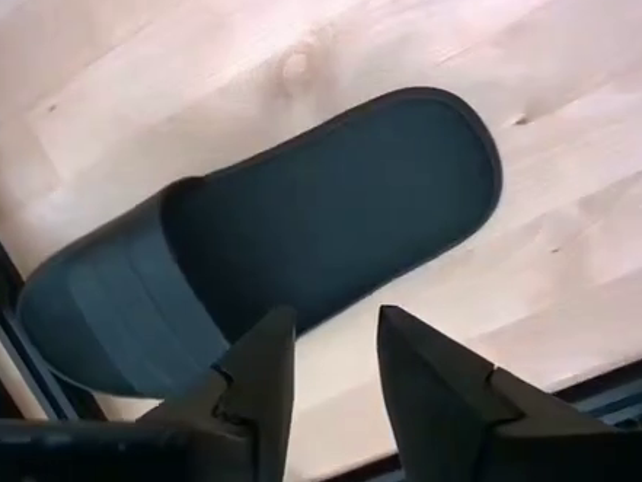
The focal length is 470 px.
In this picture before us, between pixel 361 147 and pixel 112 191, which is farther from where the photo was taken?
pixel 112 191

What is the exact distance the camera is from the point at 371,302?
0.274 m

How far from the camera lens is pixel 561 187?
258 mm

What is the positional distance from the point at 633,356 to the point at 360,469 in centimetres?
17.1

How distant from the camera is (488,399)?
0.209 ft

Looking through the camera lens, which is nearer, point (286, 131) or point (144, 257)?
point (144, 257)

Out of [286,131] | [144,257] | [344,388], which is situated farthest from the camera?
[344,388]

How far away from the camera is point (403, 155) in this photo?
225 mm

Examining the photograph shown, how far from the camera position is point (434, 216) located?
0.231 metres

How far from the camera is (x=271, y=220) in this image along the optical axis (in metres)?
0.230

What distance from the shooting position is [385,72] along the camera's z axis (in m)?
0.248

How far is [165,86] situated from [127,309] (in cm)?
12.4

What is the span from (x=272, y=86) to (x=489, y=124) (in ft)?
0.377

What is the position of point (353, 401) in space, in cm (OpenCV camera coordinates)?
(1.9, 9.7, 28.8)

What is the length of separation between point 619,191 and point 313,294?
0.168 m

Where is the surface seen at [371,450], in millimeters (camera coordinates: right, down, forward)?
(31, 130, 295)

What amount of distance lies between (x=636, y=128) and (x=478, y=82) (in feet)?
0.272

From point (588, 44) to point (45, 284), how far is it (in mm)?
302

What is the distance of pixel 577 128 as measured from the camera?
9.91 inches

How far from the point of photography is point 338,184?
22.8 cm

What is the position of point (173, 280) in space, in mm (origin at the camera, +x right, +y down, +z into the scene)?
(-63, 17, 196)

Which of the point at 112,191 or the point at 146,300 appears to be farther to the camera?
the point at 112,191

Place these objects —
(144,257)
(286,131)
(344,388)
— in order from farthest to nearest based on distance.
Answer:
(344,388)
(286,131)
(144,257)
